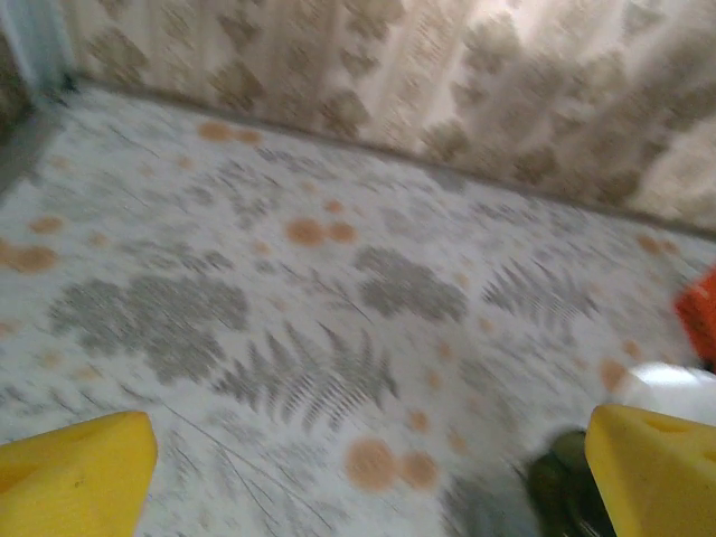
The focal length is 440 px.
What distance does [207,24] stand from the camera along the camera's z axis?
0.49 m

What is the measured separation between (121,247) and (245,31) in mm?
286

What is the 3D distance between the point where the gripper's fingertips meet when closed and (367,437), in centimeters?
28.0

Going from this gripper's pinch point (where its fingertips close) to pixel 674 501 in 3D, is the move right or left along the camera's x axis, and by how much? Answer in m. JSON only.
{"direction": "right", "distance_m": 0.048}

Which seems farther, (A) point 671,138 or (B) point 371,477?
(A) point 671,138

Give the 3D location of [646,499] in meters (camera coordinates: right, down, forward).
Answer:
(0.050, 0.040, 0.075)

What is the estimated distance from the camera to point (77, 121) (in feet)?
1.56

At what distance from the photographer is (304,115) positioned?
580mm

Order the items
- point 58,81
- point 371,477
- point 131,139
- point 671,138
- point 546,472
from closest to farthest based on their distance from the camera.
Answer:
1. point 546,472
2. point 371,477
3. point 131,139
4. point 58,81
5. point 671,138

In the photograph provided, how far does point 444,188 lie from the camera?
575 millimetres

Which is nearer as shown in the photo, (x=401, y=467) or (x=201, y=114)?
(x=401, y=467)

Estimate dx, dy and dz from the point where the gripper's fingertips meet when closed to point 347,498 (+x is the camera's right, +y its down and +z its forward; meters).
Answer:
(-0.013, 0.137, 0.230)

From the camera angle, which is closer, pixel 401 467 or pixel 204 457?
pixel 204 457

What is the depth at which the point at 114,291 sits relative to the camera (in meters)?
0.37

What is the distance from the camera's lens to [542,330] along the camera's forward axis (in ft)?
1.55

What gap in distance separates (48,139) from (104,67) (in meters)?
0.14

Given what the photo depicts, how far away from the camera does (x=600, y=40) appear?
49.0cm

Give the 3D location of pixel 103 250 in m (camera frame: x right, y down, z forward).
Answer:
(-0.234, -0.017, 0.391)

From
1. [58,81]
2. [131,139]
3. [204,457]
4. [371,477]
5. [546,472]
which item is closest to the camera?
[546,472]

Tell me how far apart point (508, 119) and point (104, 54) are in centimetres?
51.2

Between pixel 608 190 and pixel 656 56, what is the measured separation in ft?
0.67

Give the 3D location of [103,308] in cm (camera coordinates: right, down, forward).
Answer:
(-21.5, 3.2, 36.0)

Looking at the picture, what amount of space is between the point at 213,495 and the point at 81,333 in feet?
0.54

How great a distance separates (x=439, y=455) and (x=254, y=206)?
30.7cm

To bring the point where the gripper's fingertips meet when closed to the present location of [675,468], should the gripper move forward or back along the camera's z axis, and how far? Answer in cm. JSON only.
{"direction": "back", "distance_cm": 2.6}

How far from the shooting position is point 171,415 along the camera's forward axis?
12.81 inches

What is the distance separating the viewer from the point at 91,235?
1.303 ft
